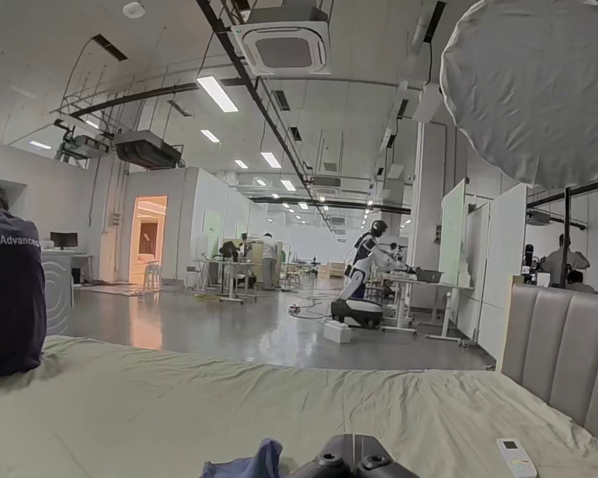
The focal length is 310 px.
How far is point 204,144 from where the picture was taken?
313.24 inches

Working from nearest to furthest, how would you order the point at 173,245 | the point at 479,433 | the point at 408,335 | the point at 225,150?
the point at 479,433, the point at 408,335, the point at 173,245, the point at 225,150

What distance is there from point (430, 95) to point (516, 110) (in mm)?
3699

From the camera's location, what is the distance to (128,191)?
7323 millimetres

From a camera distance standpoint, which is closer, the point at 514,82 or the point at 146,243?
the point at 514,82

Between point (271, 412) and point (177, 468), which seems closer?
point (177, 468)

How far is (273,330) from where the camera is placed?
370.2 cm

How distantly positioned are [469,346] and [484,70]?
3.270 meters

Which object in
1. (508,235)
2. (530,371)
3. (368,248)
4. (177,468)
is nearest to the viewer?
(177,468)

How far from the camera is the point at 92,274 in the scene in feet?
21.044

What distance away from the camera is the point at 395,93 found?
6154 millimetres

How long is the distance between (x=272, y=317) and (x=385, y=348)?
197.8 centimetres

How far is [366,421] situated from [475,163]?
22.254 feet

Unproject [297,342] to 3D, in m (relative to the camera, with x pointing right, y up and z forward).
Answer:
(-0.030, -1.113, 3.197)

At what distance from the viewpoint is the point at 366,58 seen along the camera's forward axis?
5.300 meters

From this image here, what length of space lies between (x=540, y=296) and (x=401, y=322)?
351.1 cm

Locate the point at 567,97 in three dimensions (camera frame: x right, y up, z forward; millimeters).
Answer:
(886, 581, 733)

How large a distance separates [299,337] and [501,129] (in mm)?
2957

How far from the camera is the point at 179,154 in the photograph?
749.0 centimetres

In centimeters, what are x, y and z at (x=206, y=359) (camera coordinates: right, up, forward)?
(-33.8, -40.7, 99.5)

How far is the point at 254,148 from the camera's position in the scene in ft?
26.125

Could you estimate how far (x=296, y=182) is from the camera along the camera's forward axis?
8.020 m

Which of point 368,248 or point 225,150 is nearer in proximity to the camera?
point 368,248
